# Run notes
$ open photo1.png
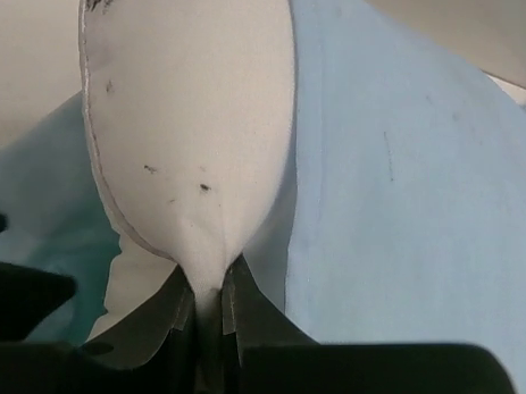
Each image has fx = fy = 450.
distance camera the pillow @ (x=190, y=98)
~12.6 centimetres
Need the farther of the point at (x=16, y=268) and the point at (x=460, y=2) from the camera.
the point at (x=460, y=2)
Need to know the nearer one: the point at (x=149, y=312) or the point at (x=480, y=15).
the point at (x=149, y=312)
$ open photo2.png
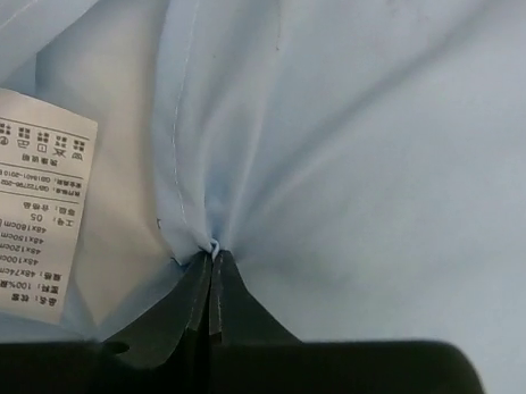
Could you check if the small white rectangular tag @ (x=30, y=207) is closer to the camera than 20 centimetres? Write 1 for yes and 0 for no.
1
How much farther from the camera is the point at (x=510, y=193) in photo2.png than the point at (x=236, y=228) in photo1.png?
2.6 centimetres
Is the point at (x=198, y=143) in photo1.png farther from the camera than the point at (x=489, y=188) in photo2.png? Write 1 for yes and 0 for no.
0
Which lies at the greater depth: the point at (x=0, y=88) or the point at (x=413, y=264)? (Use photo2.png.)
the point at (x=413, y=264)
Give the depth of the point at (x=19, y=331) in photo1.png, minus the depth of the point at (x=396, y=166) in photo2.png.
9.4 centimetres
